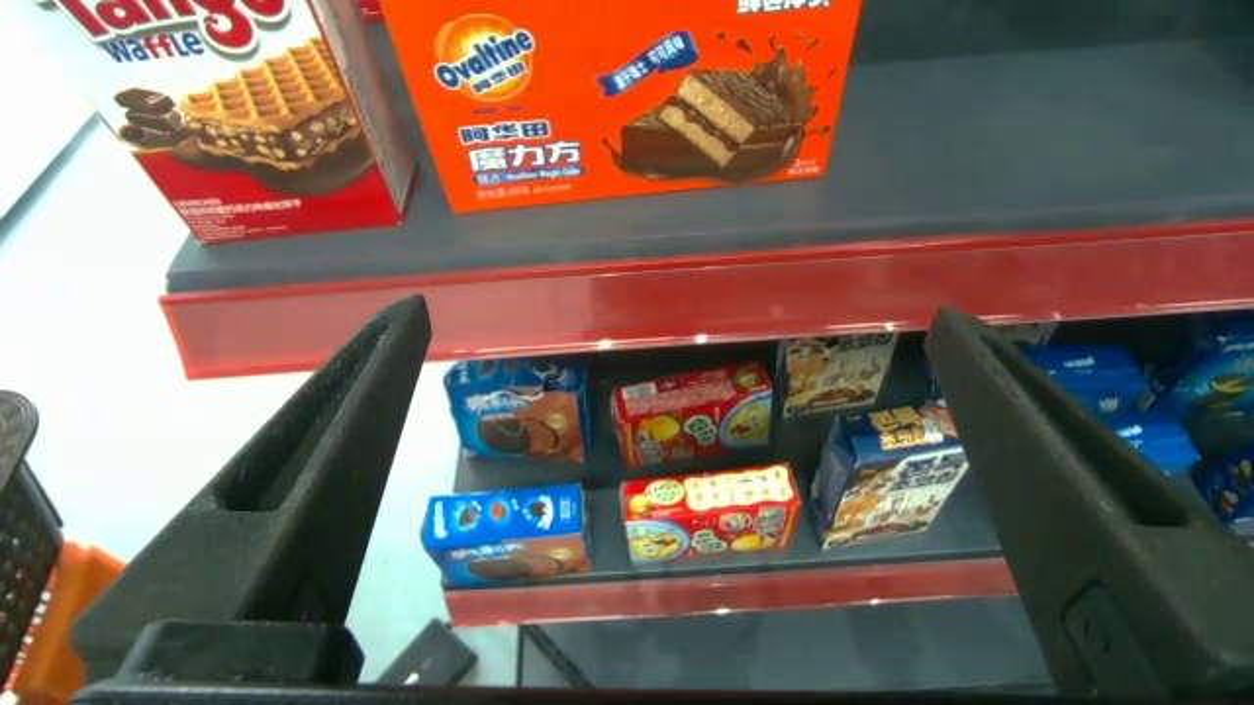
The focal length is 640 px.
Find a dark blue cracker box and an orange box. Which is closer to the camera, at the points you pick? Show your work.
Dark blue cracker box: at (506, 535), depth: about 50.1 cm
Orange box: at (602, 98), depth: about 24.4 cm
Comparison: 24.4 < 50.1
Closer to the camera: orange box
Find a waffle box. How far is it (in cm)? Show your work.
Location: (712, 512)
Edge pixels: (625, 523), (801, 504)
Size in the image = sqrt((801 - 625)^2 + (523 - 504)^2) = 177 px
Physical size: about 14.2 cm
Depth = focal length * physical size / size in the image = 640 * 14.2 / 177 = 51.3 cm
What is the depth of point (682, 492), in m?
0.519
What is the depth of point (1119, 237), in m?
0.258
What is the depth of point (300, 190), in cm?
25.9
